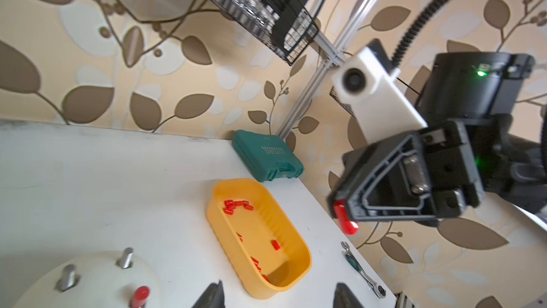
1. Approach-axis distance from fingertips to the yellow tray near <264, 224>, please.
About 35.0 cm
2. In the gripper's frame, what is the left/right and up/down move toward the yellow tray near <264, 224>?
3.6 cm to the left; 24.6 cm down
